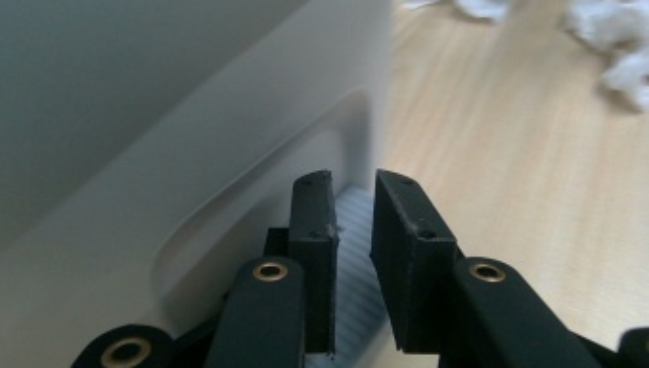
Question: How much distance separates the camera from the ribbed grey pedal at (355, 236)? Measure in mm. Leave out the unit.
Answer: 110

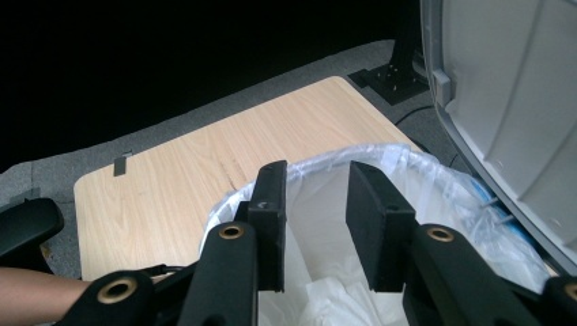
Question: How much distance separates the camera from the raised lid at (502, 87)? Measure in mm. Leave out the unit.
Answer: 158

